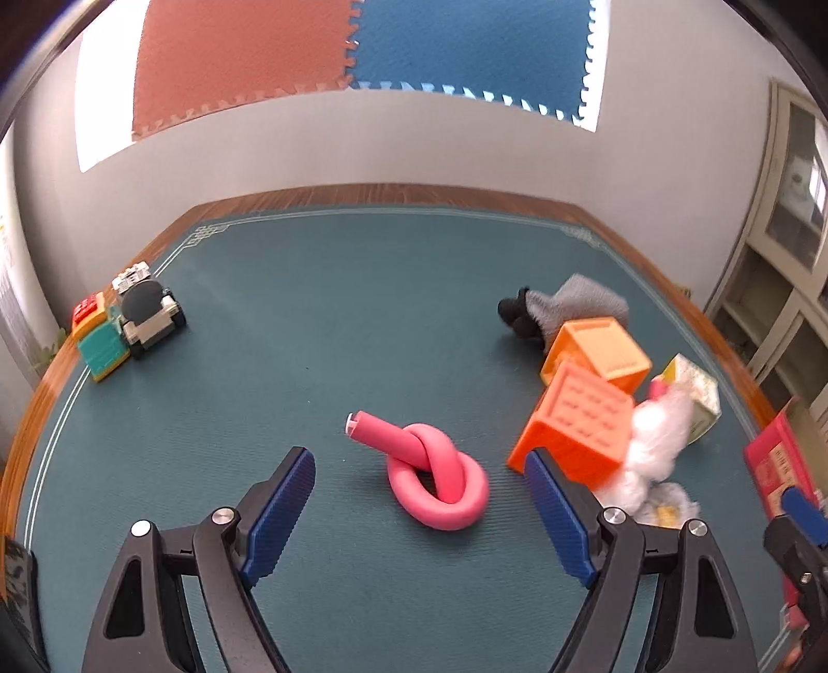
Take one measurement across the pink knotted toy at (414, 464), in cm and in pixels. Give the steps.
Real size: about 4.0 cm
Edges: (392, 490), (443, 433)
Size in pixels = sqrt((443 - 392)^2 + (490 - 433)^2) = 76 px
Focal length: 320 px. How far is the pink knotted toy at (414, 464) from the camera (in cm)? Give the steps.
Depth = focal length * real size / size in pixels = 320 * 4.0 / 76 = 16.8 cm
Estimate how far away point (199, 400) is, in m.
0.196
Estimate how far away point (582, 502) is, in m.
0.076
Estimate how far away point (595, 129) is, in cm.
54.1
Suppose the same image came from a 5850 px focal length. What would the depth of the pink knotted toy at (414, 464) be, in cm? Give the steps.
Depth = focal length * real size / size in pixels = 5850 * 4.0 / 76 = 307.9 cm
